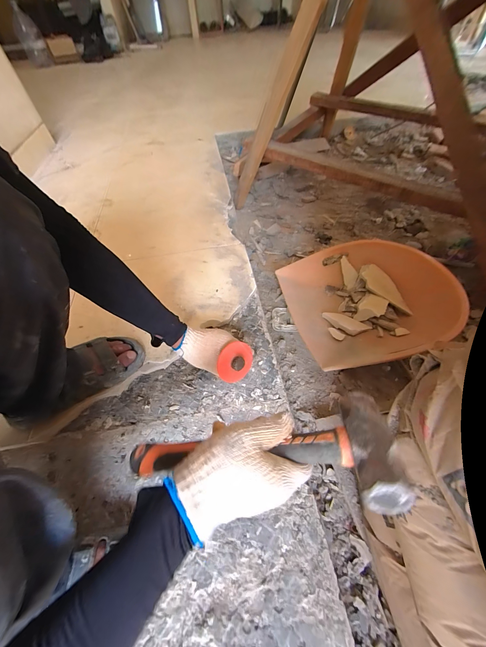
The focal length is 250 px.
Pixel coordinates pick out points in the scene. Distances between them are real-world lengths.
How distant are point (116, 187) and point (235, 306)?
845mm

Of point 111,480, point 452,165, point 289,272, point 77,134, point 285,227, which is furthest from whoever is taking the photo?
point 77,134

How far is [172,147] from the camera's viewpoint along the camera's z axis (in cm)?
123.9

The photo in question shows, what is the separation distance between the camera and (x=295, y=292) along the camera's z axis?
2.448ft

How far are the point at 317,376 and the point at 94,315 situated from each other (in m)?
0.59

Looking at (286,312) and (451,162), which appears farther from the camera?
(451,162)

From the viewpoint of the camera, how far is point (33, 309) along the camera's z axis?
231mm

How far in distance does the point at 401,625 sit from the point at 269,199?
1305 millimetres

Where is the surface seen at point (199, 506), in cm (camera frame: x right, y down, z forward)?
(-3.5, 14.9, 20.0)

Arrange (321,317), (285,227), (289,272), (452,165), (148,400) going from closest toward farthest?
(148,400) → (321,317) → (289,272) → (285,227) → (452,165)

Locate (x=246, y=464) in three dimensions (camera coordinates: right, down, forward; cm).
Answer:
(0.3, 12.3, 21.5)

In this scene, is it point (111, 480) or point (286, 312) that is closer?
point (111, 480)

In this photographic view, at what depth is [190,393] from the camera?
51.2 centimetres

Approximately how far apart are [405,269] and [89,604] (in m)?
0.87

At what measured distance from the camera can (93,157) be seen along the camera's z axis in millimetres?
1254

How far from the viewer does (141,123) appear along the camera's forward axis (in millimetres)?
1543

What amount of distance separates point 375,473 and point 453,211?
893 millimetres

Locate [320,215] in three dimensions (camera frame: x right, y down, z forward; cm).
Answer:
(34.4, -48.2, 109.4)

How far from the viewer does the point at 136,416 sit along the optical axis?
0.49 metres

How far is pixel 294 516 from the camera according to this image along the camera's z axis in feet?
1.28

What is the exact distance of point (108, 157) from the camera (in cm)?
126.7

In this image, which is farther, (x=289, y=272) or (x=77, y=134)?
(x=77, y=134)

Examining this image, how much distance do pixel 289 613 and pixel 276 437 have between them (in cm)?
29.1
